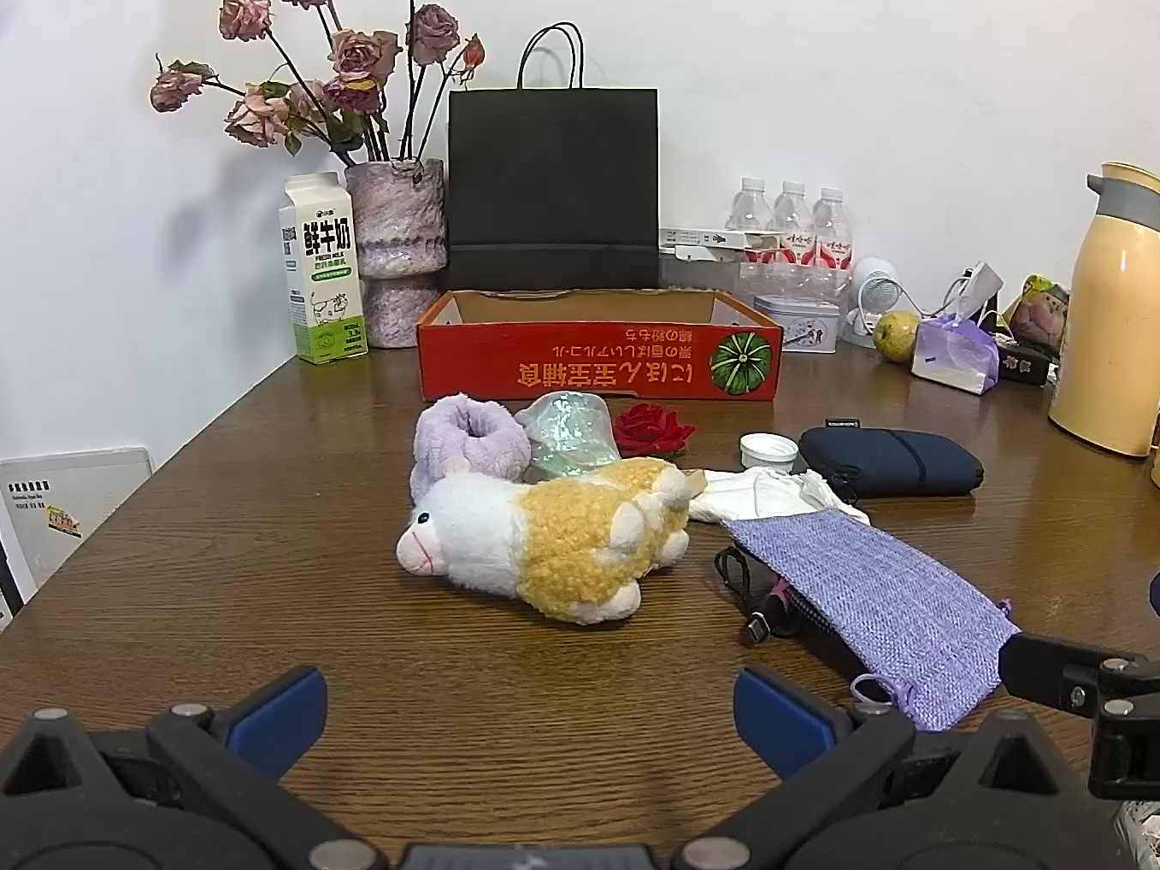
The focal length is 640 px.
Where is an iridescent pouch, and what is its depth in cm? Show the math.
Location: (569, 432)
Edges: (529, 439), (611, 426)
Span in the image = sqrt((611 - 529)**2 + (439 - 426)**2) = 83 px
Actual span ~ 5.0 cm
Depth = focal length * actual span / span in the image = 640 * 5.0 / 83 = 38.6 cm
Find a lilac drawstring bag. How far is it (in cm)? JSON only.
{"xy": [877, 602], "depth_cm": 24.7}
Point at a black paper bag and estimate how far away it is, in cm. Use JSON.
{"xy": [554, 186], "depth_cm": 69.3}
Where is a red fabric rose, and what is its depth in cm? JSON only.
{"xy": [650, 430], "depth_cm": 41.0}
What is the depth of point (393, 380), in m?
0.644
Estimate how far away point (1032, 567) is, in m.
0.302
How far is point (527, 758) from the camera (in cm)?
21.4
